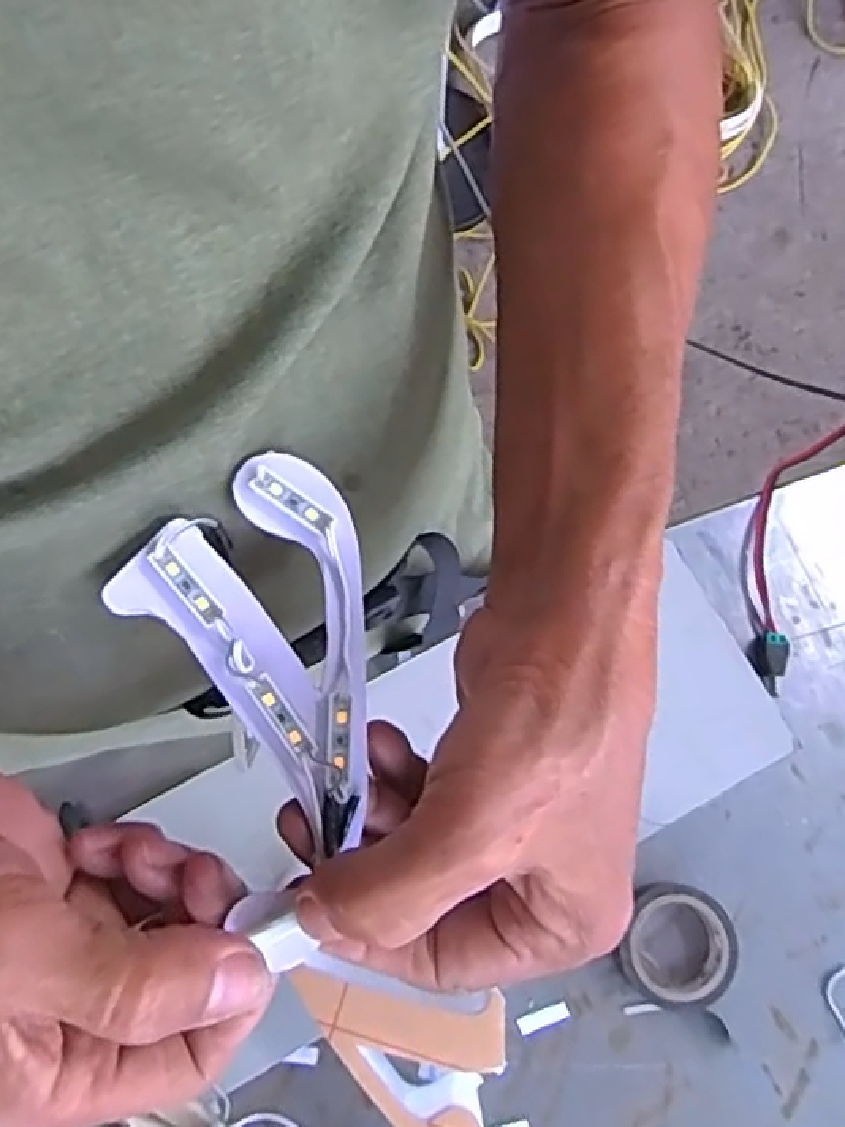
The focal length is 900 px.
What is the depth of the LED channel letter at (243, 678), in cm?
24.8
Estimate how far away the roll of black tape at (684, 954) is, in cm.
44.1
